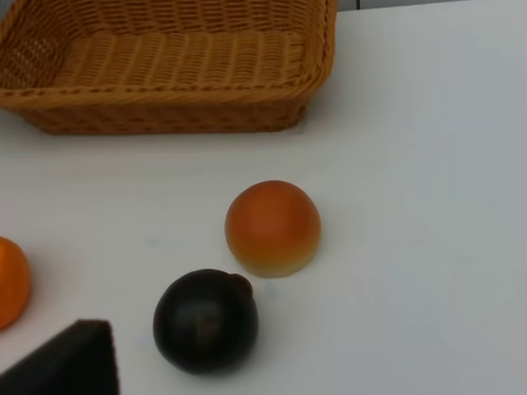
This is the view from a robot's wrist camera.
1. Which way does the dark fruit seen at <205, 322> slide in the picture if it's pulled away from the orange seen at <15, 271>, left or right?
Right.
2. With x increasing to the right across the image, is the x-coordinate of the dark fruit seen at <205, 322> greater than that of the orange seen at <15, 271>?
Yes.
